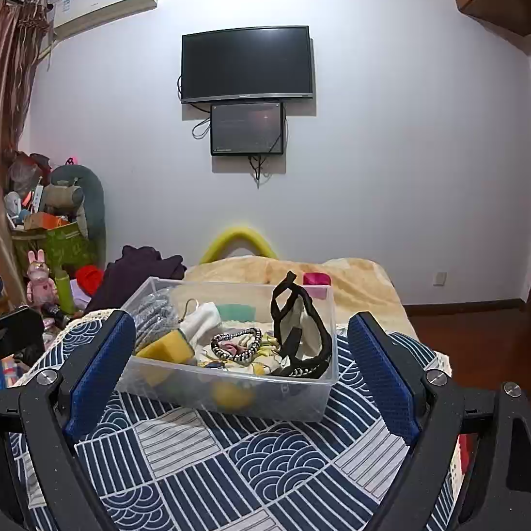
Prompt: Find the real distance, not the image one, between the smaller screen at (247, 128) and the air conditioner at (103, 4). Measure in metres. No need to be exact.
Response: around 1.35 metres

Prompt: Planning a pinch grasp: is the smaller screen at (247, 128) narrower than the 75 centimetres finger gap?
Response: yep

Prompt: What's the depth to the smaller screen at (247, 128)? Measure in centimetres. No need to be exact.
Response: around 151 centimetres

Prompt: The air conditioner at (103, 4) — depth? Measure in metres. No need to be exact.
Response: around 1.36 metres

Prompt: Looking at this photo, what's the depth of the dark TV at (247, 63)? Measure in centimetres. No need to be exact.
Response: around 142 centimetres

